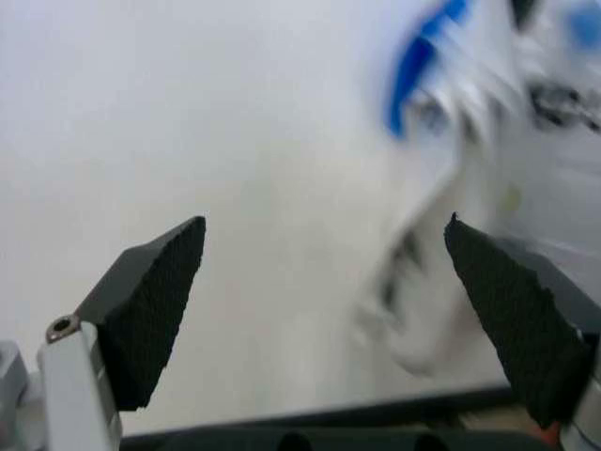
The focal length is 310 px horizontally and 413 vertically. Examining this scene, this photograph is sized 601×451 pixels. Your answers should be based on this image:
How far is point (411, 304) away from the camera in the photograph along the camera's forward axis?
0.392 meters

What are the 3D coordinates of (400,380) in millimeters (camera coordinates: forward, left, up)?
(532, -175, -199)

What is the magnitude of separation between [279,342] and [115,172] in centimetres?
28.3

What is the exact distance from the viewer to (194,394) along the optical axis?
18.93 inches

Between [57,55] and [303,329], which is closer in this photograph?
[57,55]

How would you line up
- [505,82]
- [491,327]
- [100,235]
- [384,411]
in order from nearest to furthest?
[491,327]
[505,82]
[100,235]
[384,411]

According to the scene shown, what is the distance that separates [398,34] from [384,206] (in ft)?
0.525

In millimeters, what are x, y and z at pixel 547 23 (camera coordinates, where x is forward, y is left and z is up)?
(335, -270, 168)

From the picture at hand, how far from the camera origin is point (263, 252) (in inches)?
16.42

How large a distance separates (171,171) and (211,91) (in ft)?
0.287

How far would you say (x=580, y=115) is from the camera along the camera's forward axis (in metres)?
0.334

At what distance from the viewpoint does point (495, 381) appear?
1.858 feet

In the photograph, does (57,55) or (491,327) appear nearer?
(491,327)

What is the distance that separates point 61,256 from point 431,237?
458 millimetres

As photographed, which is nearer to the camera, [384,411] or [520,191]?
[520,191]

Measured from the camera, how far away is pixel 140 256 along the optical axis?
0.301ft

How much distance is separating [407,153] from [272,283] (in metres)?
0.222

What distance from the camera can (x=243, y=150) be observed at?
370 mm

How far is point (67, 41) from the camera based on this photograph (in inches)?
12.23

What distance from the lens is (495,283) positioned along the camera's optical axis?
3.88 inches

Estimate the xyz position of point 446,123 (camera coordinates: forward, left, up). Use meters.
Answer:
(0.309, -0.148, 0.079)

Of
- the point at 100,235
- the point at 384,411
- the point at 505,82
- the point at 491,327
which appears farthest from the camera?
the point at 384,411

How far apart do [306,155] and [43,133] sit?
29.6 cm
